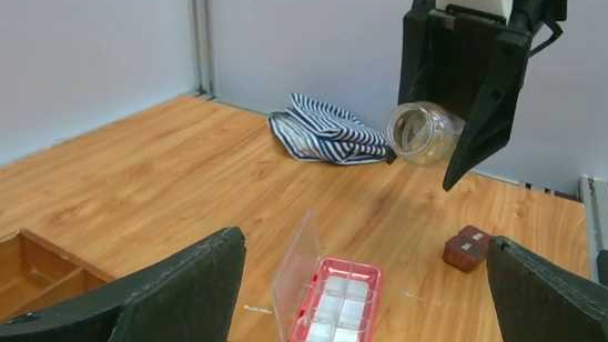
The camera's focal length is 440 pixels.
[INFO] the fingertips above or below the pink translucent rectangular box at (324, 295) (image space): Above
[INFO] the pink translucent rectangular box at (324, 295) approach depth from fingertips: 10.0 cm
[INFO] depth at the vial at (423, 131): 31.8 cm
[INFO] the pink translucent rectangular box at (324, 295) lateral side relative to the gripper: Left
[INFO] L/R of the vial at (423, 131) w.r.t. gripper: Right
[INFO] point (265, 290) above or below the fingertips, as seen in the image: Below
